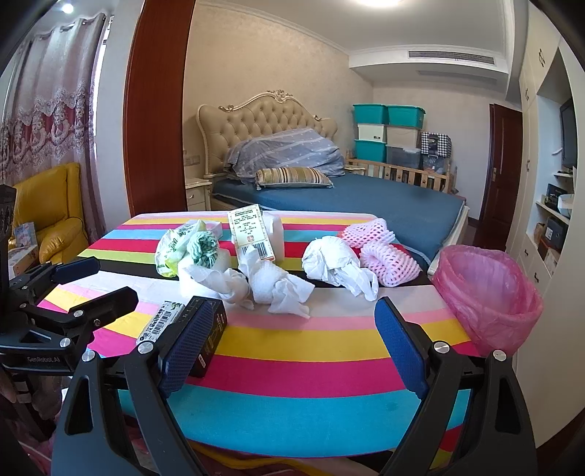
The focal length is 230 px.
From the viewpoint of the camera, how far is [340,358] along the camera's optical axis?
210 millimetres

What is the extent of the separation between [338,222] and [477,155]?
3.856 meters

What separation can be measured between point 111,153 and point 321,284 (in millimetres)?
1731

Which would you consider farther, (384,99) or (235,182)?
(384,99)

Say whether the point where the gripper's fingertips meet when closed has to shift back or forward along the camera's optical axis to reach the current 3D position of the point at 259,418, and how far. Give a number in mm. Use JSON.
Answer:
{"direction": "forward", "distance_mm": 23}

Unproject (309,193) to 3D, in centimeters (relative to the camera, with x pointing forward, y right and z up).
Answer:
(149.4, 9.6, 32.4)

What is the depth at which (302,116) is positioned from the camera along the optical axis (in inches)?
101.04

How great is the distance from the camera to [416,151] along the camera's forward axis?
2778 mm

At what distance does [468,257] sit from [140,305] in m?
0.598

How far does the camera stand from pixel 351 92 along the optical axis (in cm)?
321.0

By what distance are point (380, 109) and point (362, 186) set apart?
84.74 inches

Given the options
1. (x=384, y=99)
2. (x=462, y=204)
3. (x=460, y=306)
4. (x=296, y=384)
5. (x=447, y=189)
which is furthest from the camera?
(x=384, y=99)

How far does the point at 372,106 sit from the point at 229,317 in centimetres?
380.4

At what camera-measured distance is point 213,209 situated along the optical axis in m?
2.021

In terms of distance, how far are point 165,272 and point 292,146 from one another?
195.6 centimetres

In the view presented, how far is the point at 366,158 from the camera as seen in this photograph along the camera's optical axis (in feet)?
11.292

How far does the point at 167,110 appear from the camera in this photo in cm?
72.2

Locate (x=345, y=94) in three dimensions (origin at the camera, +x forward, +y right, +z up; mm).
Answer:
(3127, 849, 2450)

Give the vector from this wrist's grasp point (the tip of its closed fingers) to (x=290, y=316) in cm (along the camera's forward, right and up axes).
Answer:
(13.9, -0.6, -5.7)

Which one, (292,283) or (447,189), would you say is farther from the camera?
(447,189)

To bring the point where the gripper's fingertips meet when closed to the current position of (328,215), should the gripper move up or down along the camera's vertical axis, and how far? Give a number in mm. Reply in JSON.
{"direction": "up", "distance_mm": 107}

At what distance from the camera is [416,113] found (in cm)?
255.1

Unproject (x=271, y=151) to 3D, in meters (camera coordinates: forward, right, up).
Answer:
(1.906, -0.206, 0.803)

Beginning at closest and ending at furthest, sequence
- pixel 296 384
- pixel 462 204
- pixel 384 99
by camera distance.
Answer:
pixel 296 384 → pixel 462 204 → pixel 384 99

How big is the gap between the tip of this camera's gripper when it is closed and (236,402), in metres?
0.130

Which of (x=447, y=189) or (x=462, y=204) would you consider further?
(x=447, y=189)

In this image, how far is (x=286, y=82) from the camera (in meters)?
2.327
